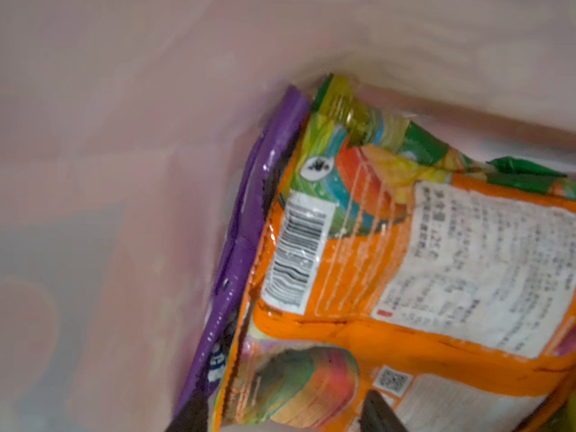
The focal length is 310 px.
Distance the end effector must still advance to draw level with the purple packet? Use a full sentence. Along where the gripper points, the separation between its tips and the purple packet is 38mm.
Vertically, in the tool's frame, how far is it from the tool tip's line to the purple packet? Use a full sentence. The up/down move of the end effector in its own frame that lines it up with the purple packet is 67mm up.
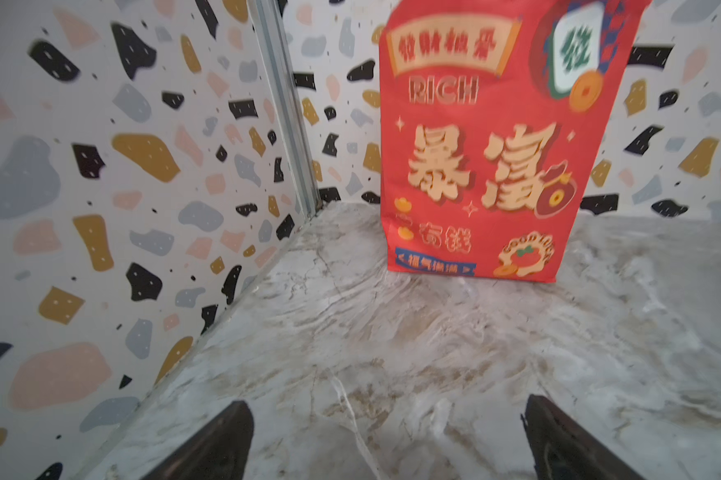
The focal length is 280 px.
Distance the end effector must still advance to draw level with the bag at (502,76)? Use a full sentence. Along where the gripper points, the separation between its tips and the bag is 192mm.
Vertically, in the tool's frame, how far is it from the tool tip's line to the bag? Use a full sentence. The up/down move of the end effector in its own frame that lines it up with the bag is 109mm up.
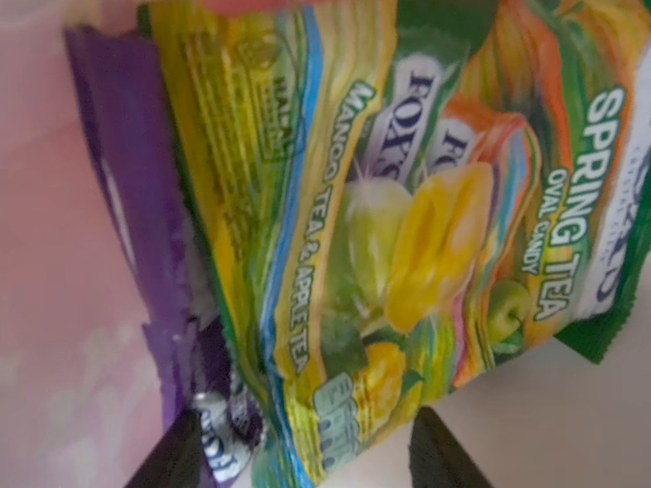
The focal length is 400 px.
Distance the end effector must still advance to draw level with the green packet at (432,148)? Use a full sentence. Along where the gripper points, the separation between its tips and the green packet at (432,148) is 16mm.
Vertically, in the tool's frame, how far is it from the tool tip's line to the green packet at (432,148)? Use a full sentence. The up/down move of the end effector in its own frame that lines it up with the green packet at (432,148) is 60mm up.
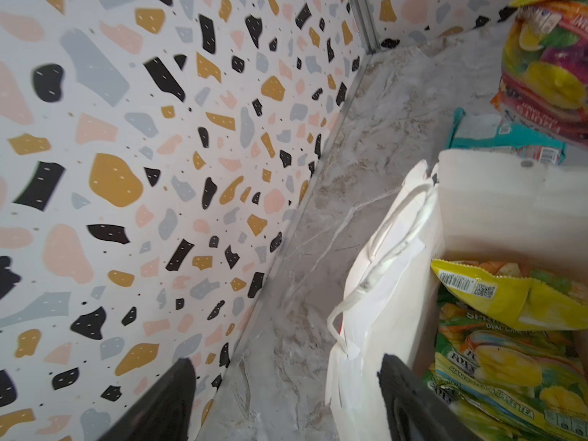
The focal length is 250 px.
Distance the end effector must still advance to draw level with the yellow packet at (531,299)? Use a full sentence. Along where the gripper points, the separation between its tips and the yellow packet at (531,299) is 110mm.
